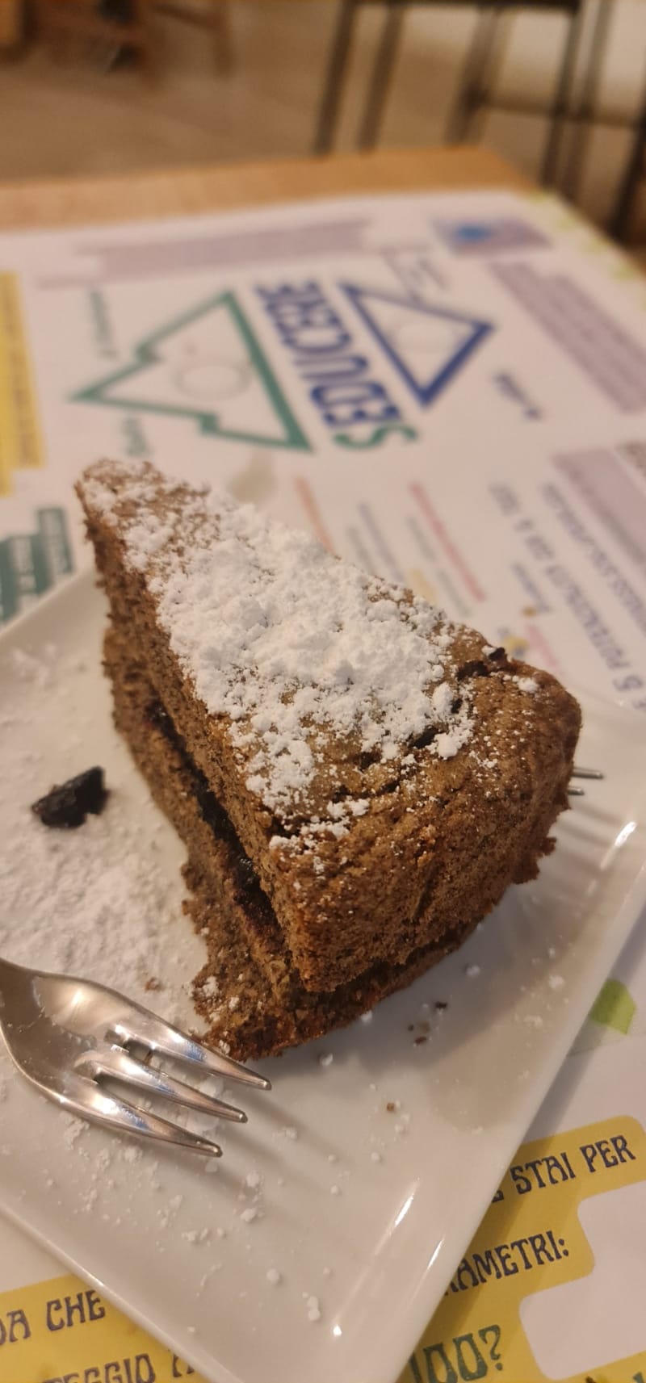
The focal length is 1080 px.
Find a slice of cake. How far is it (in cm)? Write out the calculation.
Position in the image: (318, 736)
Opposite edges: (90, 471), (476, 919)
Size in pixels = √((476 − 90)² + (919 − 471)²) = 591 px
Actual size ≈ 10.5 cm
Depth = focal length × actual size ÷ size in pixels = 1080 × 10.5 ÷ 591 = 19.2 cm
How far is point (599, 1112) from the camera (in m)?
0.187
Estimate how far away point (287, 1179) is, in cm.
17.3
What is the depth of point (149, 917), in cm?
20.3
